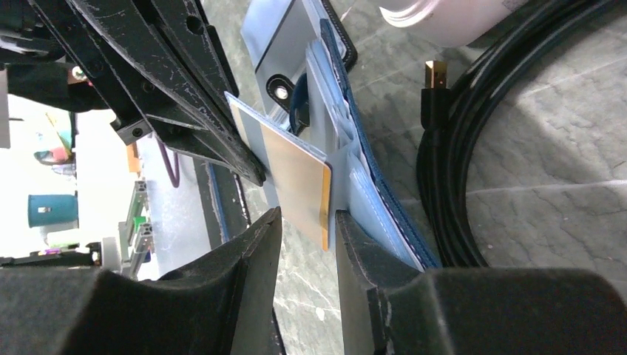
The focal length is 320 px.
From the camera's point of view, is the spot at x=463, y=126 more than 270 mm away? Answer yes or no.
No
Can you tell how much farther the camera is from the spot at x=19, y=173 than from the spot at x=198, y=34 in millimeters? No need to be exact.
2232 mm
In this picture, how far from the camera is the spot at x=449, y=208 in millimeters? No need to be exact.
152 mm
Need to know if the spot at x=392, y=139 is further from the camera than the spot at x=288, y=276. Answer yes or no.
No
depth from camera for the spot at x=276, y=188
(in millimeters) No need to be exact.
161 mm
Measure the straight-line distance from the spot at x=288, y=276 to the spot at x=463, y=126. (in millimeters) No need to be exact.
200 mm
The spot at x=392, y=139 from the spot at x=19, y=173, distance in millimeters? No need to be exact.
3177 mm
